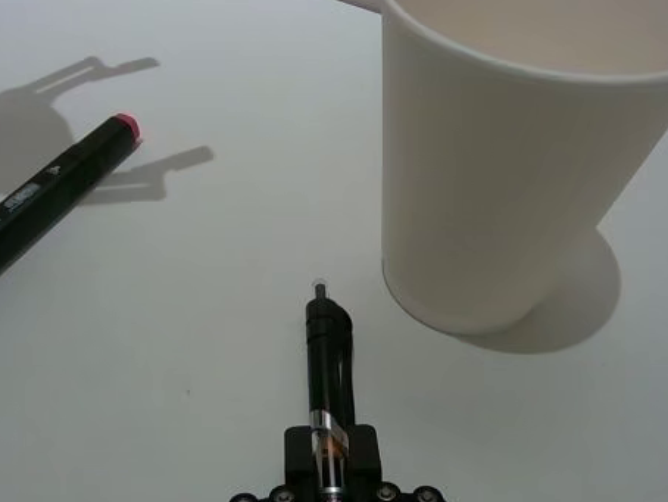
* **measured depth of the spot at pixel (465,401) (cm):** 21
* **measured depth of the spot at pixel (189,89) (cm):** 31
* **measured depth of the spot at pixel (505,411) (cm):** 21
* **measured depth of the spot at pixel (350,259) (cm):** 25
